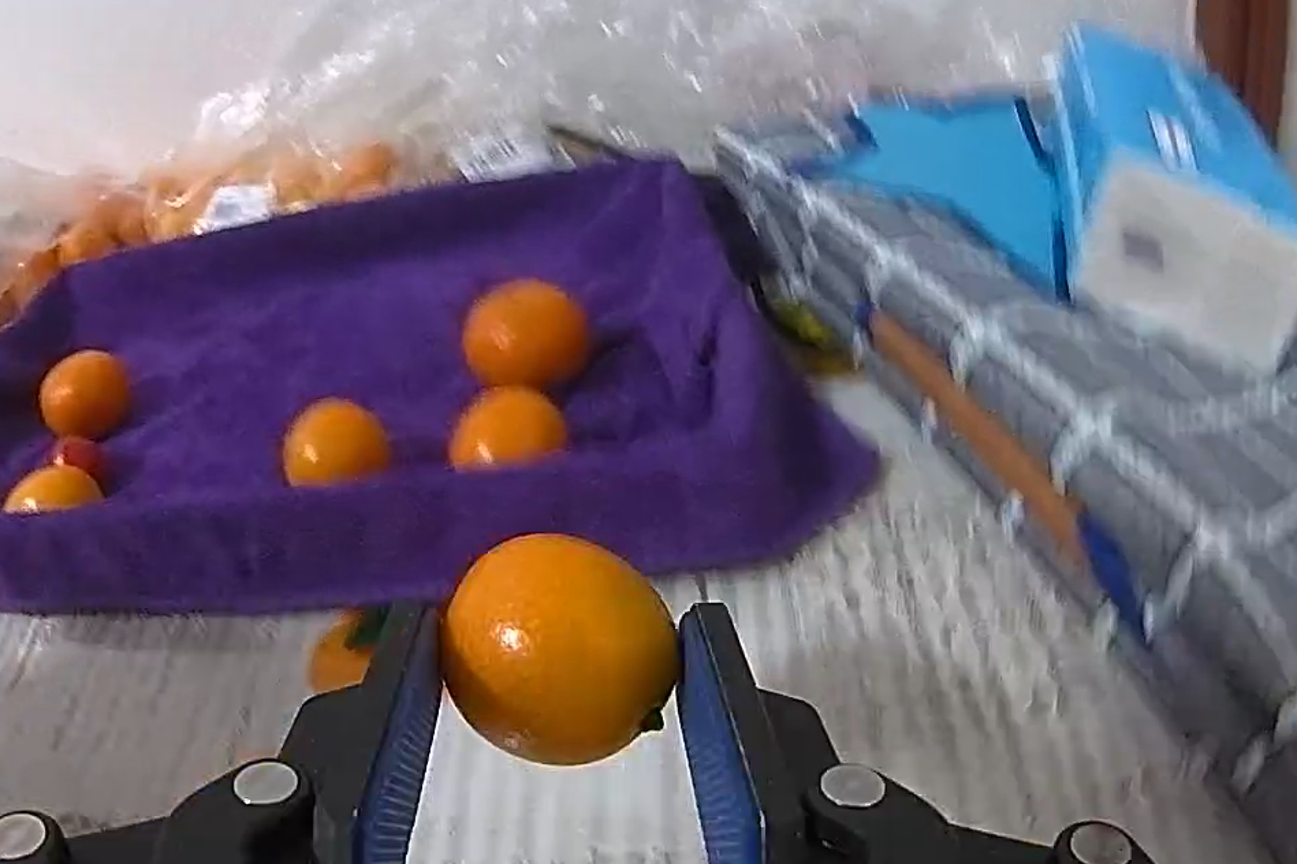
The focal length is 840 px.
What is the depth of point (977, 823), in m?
0.146
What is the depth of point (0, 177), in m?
0.405
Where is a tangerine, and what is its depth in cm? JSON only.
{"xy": [558, 648], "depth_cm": 10.6}
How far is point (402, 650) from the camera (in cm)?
10.5
